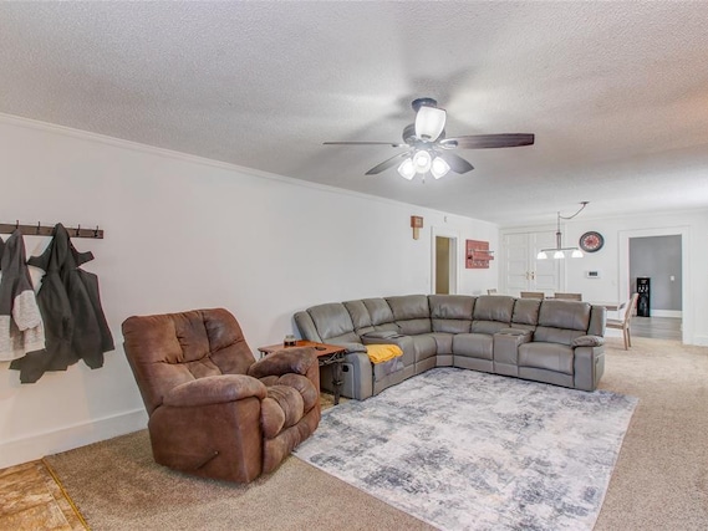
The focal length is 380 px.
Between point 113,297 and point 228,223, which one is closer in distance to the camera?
point 113,297

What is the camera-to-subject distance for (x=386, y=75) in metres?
2.08

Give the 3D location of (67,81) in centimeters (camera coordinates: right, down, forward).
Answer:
(-164, -106, 225)

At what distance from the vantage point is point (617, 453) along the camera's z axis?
2.68 m

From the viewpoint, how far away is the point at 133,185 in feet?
10.9

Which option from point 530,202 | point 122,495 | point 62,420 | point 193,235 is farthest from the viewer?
point 530,202

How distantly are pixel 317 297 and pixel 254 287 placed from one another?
93 cm

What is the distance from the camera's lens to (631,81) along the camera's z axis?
2100mm

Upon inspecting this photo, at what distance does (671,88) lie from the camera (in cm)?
217

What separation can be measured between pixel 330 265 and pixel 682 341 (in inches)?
258

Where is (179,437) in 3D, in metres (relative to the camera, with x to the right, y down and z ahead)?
(-1.10, 1.09, 2.46)

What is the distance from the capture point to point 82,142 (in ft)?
10.0

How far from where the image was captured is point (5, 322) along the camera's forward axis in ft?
8.42

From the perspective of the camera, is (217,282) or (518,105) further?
(217,282)

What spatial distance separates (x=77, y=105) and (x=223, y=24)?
151 centimetres

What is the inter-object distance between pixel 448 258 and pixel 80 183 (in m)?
6.35

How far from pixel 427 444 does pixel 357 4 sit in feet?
9.21

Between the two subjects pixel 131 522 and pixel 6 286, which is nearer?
pixel 131 522

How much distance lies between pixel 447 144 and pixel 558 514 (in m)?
2.22

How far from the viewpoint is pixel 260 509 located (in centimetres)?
214

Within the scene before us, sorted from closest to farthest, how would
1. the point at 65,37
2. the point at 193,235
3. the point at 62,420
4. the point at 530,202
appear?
the point at 65,37 → the point at 62,420 → the point at 193,235 → the point at 530,202

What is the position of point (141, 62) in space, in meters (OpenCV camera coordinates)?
(-1.10, -1.05, 2.02)

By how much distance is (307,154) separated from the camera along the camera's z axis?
3.55 meters
